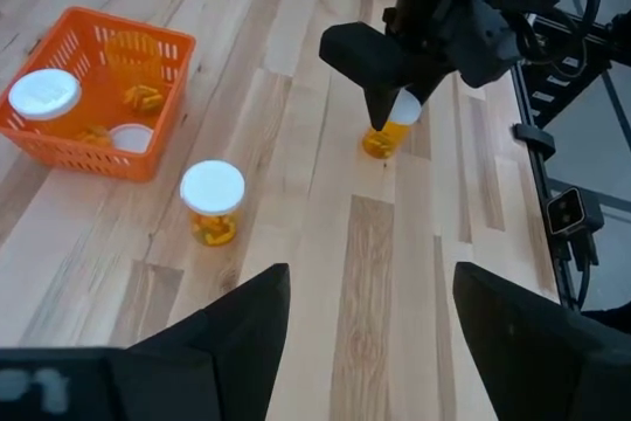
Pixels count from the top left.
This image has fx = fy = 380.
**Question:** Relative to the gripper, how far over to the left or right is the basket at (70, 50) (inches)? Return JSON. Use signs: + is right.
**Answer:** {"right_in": -10.1}

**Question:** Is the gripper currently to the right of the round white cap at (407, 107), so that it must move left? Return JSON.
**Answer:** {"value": false}

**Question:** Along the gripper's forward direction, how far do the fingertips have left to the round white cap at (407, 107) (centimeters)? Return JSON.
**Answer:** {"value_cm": 29.5}

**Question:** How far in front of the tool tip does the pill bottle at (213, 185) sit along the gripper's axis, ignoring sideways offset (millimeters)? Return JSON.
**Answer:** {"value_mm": 170}

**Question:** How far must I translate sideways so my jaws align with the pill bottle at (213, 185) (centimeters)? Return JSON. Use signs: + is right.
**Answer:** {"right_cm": -10.5}

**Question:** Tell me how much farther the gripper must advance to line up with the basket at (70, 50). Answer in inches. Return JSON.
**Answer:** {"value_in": 10.7}

